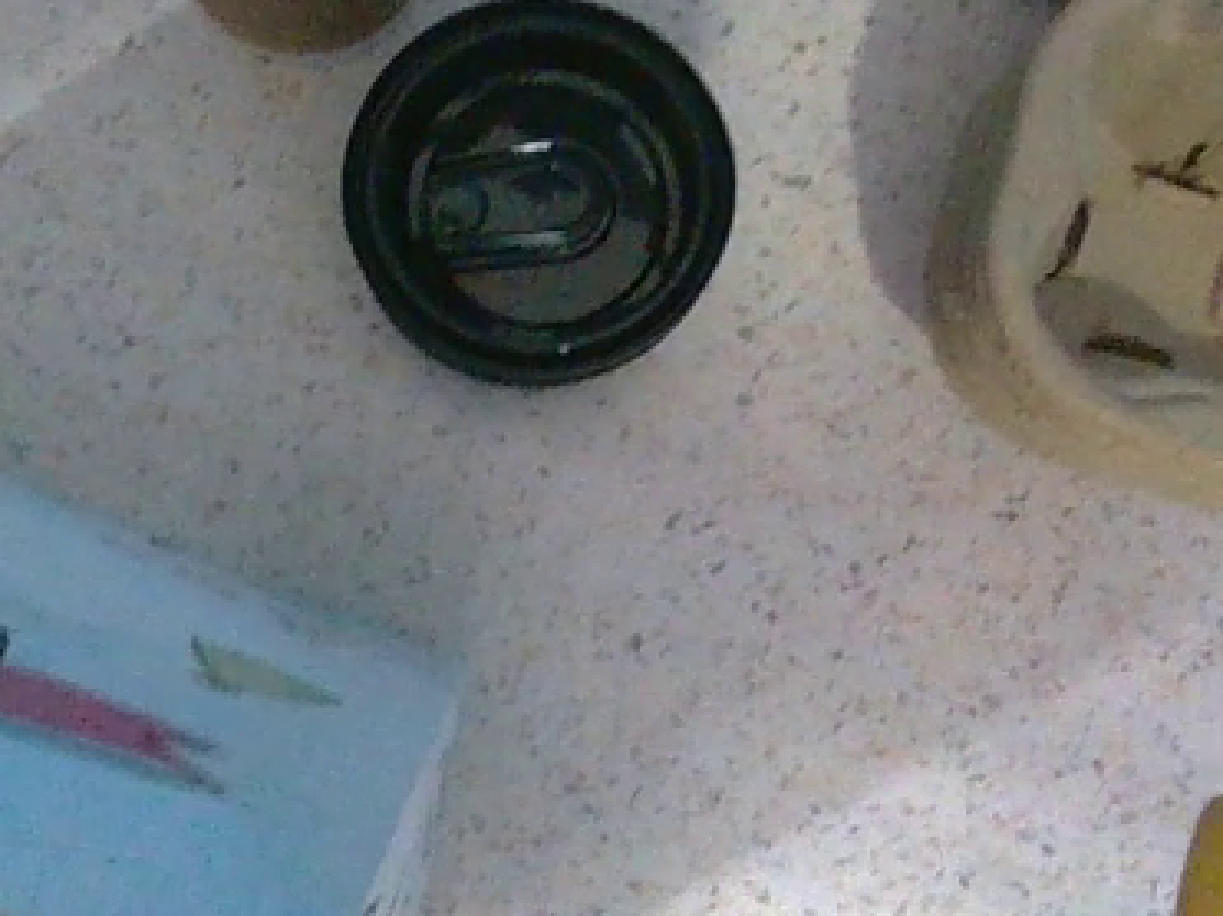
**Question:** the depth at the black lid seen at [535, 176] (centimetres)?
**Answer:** around 31.3 cm

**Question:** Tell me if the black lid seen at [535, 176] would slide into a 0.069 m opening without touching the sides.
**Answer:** no

